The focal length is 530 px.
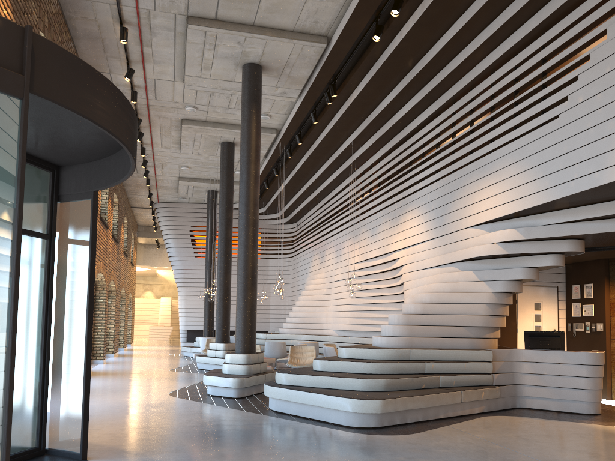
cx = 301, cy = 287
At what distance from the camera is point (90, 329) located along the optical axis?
15.9ft

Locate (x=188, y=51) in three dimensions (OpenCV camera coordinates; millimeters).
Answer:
(-1985, -4165, 9345)

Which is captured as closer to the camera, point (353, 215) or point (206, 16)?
point (206, 16)

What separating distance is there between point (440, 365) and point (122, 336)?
1683 cm

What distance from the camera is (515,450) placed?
213 inches

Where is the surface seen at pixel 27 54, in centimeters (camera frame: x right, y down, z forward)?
(-141, -120, 272)

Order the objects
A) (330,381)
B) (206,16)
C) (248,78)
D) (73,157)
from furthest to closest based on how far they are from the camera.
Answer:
1. (248,78)
2. (206,16)
3. (330,381)
4. (73,157)

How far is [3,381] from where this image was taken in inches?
103

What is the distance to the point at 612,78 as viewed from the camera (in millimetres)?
5893

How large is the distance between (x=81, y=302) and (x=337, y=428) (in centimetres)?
329

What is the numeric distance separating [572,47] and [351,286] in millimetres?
6769

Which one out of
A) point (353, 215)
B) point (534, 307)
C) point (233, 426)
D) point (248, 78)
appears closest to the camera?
point (233, 426)

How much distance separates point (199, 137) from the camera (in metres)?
13.7

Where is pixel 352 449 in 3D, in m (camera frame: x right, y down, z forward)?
(0.52, 1.63, 5.32)

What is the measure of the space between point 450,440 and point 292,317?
11.6m

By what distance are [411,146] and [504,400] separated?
18.7ft

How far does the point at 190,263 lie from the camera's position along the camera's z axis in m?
22.1

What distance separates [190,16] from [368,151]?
554 centimetres

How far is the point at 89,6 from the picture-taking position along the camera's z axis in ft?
27.2

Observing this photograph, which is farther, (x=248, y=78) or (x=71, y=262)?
(x=248, y=78)

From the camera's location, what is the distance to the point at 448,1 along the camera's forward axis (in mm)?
7368

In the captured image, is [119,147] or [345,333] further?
[345,333]

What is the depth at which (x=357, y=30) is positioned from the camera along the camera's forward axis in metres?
8.47
